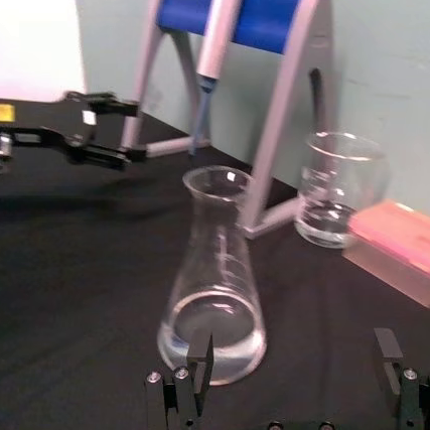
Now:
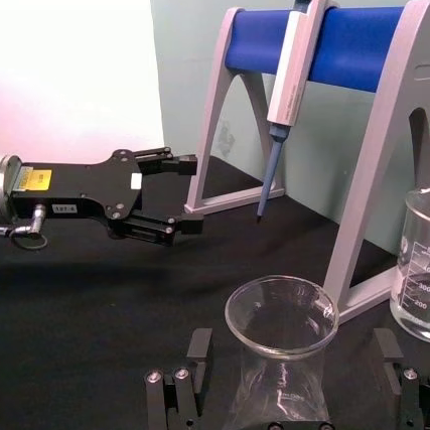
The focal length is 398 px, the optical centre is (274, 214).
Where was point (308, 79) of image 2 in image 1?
[231, 40]
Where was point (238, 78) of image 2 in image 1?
[167, 36]
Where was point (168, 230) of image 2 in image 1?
[121, 156]
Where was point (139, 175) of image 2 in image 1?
[91, 113]
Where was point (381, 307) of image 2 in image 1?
[288, 227]
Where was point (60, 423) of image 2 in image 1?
[42, 303]
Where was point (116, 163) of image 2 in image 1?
[69, 102]
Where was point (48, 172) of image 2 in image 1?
[10, 106]
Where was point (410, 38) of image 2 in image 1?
[308, 14]
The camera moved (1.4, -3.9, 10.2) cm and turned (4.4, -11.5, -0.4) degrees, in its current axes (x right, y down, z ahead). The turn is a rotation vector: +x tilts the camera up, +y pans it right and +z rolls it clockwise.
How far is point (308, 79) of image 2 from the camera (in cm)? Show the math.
Match in image 1: (231, 40)
Lens distortion: small
Without the rotation = (231, 40) rotated by (-4.4, 11.5, 0.4) degrees = (312, 76)
Shift in x = 312 - 308 = 4 px, too small to triangulate
Estimated depth ≈ 39.0 cm
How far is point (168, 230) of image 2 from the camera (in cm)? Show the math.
Match in image 1: (121, 156)
Lens distortion: small
Without the rotation = (121, 156) rotated by (-4.4, 11.5, 0.4) degrees = (208, 189)
Shift in y = 189 - 230 = -41 px
Pixels from centre = 189 - 214 = -25 px
Depth = (focal length × move down - pixels from centre × move ahead) / shift = (398 × (-3.9) - (-25) × 10.2) / (-41) = (-1552.2 - (-255)) / (-41) = -1297.2 / (-41) = 31.6 cm
